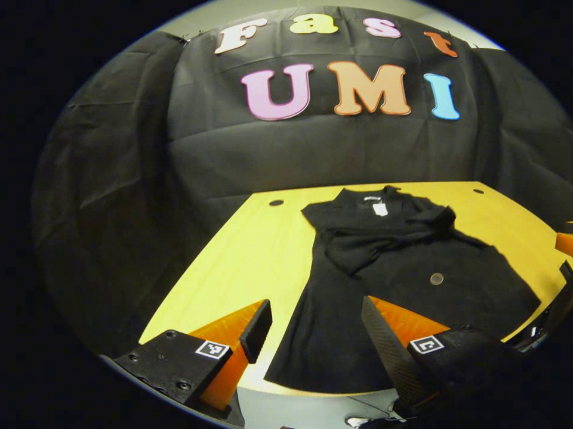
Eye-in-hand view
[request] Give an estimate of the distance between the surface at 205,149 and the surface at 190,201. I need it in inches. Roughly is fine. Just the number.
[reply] 12
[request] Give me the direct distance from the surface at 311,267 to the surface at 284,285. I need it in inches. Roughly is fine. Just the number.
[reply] 2
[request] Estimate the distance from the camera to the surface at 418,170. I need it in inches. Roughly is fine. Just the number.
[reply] 26
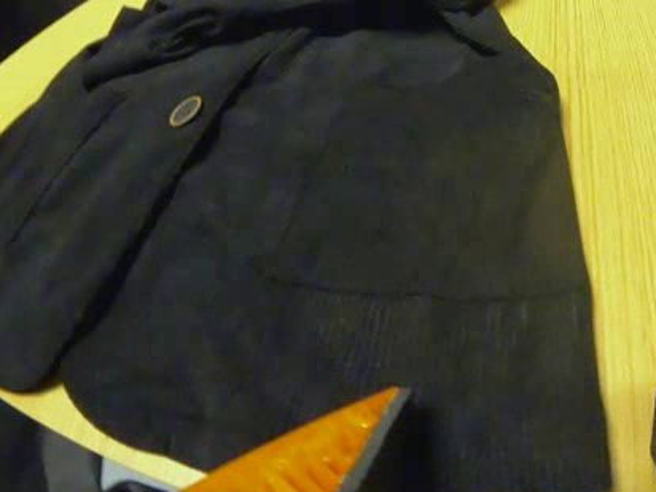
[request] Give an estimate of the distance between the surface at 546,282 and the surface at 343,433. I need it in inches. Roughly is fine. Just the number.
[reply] 4
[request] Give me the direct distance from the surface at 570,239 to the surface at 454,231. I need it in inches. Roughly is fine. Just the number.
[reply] 2
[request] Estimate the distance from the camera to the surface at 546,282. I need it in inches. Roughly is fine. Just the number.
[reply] 7
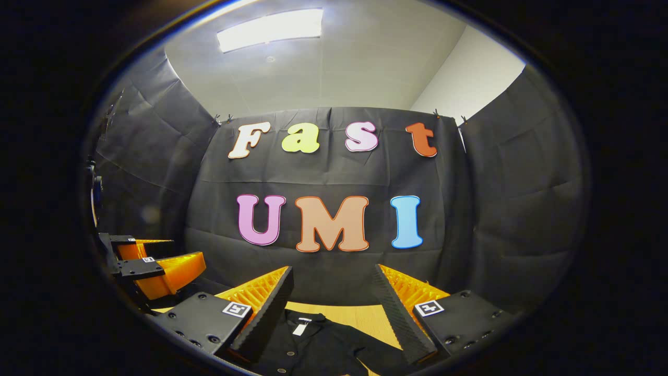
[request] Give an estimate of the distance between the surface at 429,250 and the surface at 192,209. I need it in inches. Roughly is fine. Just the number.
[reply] 57
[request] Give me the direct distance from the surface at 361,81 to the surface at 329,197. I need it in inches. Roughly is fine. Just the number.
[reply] 77
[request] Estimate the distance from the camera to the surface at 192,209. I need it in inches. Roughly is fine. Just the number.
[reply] 34
